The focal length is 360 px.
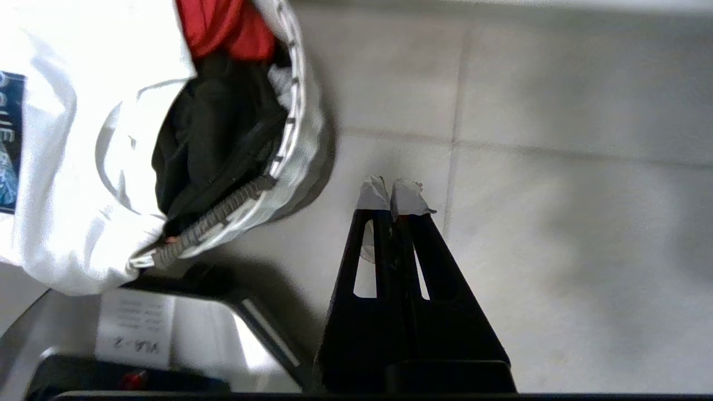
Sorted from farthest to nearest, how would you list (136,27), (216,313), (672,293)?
(672,293), (216,313), (136,27)

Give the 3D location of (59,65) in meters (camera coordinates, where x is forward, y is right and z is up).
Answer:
(0.341, -0.283, 0.126)

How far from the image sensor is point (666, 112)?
2.115 ft

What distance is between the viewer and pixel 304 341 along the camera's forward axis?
0.691m

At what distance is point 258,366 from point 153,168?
10.51 inches

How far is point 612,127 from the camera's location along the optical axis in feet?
2.141

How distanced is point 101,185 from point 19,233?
0.265 ft

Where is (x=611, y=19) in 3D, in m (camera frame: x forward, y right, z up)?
(0.619, 0.435, 0.309)

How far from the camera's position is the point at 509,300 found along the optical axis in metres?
0.657

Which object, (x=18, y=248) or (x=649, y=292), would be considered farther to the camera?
(x=649, y=292)

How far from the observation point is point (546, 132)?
26.08 inches

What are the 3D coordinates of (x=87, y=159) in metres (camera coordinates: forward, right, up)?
(0.368, -0.276, 0.041)

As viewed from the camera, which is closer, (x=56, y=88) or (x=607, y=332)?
(x=56, y=88)

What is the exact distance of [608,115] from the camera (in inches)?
25.73

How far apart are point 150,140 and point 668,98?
825 millimetres

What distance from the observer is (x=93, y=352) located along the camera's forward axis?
0.467m

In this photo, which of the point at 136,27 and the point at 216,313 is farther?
the point at 216,313

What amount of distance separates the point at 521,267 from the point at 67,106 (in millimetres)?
689

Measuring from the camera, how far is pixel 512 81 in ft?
2.196

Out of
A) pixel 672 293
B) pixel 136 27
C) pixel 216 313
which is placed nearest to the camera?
pixel 136 27

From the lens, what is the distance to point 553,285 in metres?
0.650

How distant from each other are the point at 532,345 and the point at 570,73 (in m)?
0.499

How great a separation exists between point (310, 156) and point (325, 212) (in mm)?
288
